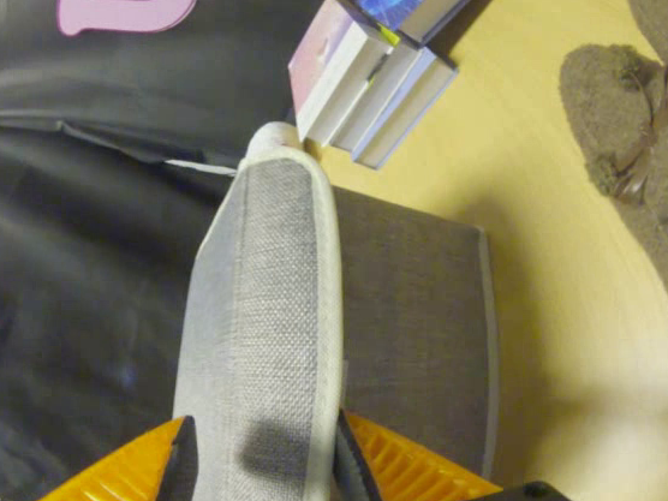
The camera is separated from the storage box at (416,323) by 21.2 centimetres.
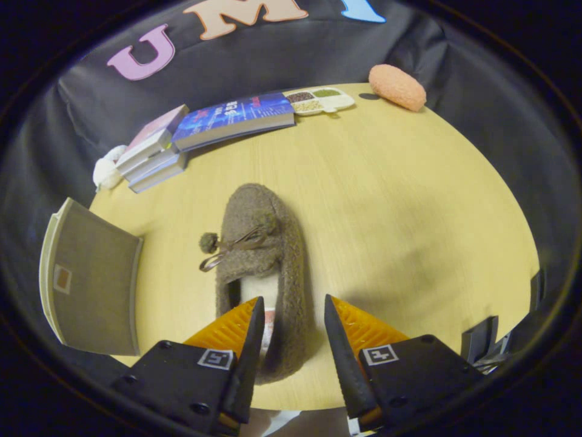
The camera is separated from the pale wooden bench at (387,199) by 24.3 centimetres.
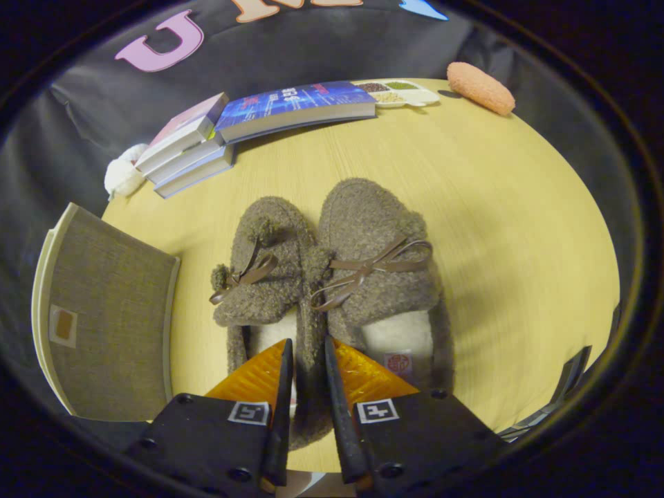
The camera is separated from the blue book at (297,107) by 28.4 centimetres.
